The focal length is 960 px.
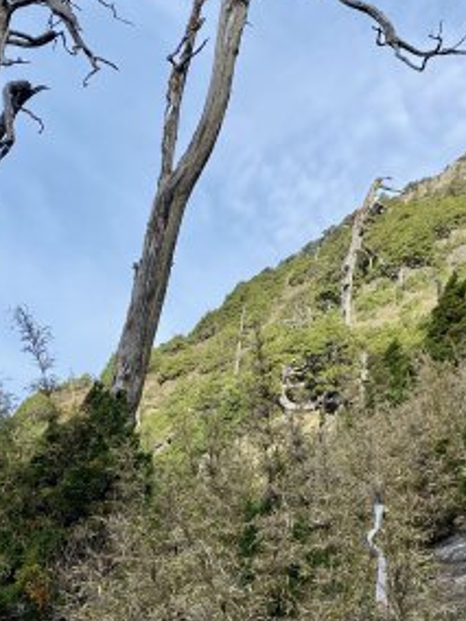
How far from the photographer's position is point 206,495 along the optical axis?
5.27 meters

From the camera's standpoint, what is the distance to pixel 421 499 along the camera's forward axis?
20.2 ft

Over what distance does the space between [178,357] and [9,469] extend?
102 ft

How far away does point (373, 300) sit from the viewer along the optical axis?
3167 cm

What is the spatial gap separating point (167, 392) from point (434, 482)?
2609 cm

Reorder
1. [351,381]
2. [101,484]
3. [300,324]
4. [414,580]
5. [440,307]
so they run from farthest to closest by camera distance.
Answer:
[300,324]
[440,307]
[351,381]
[101,484]
[414,580]

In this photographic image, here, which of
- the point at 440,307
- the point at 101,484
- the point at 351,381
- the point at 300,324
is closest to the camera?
the point at 101,484

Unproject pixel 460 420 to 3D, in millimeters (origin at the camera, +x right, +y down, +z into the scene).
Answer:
(1763, 858, 7334)

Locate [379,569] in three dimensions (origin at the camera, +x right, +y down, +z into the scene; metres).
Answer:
(0.64, 1.13, 4.07)

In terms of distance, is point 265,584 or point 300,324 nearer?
point 265,584

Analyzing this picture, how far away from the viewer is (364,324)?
28622 mm

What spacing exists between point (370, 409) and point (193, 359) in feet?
83.9

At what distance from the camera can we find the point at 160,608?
4097mm

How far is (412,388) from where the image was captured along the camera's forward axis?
35.8ft

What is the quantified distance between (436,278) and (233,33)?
21729mm

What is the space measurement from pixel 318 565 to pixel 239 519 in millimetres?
676

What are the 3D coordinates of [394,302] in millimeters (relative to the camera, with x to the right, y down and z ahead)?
(5195, -224, 30671)

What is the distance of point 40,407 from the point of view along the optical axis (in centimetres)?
798

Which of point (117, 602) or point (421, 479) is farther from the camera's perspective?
point (421, 479)

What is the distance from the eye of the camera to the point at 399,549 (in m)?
4.24

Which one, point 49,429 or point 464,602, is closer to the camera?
point 464,602

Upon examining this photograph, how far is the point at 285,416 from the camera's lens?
6249 millimetres

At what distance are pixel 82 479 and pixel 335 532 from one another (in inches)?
81.6
